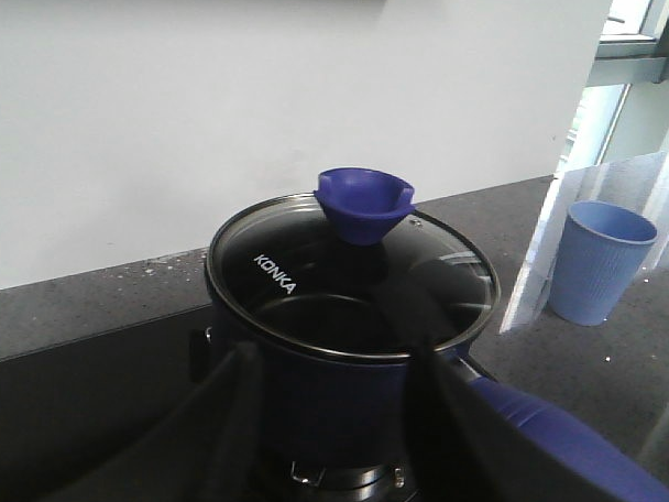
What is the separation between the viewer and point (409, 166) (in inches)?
27.28

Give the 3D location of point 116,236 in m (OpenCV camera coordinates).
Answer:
(-0.213, -0.015, 0.530)

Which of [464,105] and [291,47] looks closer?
[291,47]

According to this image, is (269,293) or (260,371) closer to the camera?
(260,371)

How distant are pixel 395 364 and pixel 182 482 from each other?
0.652 ft

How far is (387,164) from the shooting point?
67.2 centimetres

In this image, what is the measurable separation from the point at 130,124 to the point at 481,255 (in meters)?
0.328

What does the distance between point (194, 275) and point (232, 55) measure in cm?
21.6

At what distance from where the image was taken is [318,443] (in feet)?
0.952

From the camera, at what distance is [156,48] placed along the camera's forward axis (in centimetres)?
45.8

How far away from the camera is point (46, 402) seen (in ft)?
1.299

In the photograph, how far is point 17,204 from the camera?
46.4cm

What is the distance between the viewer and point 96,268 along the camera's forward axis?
1.757 feet

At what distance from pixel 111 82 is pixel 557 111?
62.8 cm

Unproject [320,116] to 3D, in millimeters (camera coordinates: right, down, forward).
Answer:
(-15, -147, 582)

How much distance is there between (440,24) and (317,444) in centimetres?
49.2

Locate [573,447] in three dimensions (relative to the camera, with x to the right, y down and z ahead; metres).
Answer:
(0.099, 0.081, 0.228)

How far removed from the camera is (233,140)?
54.1cm

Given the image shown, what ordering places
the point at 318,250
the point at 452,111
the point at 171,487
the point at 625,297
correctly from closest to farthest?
the point at 171,487, the point at 318,250, the point at 625,297, the point at 452,111

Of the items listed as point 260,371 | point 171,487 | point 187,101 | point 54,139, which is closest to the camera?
point 171,487

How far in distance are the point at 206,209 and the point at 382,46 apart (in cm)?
25.8

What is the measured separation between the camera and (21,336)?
0.450 metres

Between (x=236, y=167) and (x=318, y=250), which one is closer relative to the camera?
(x=318, y=250)
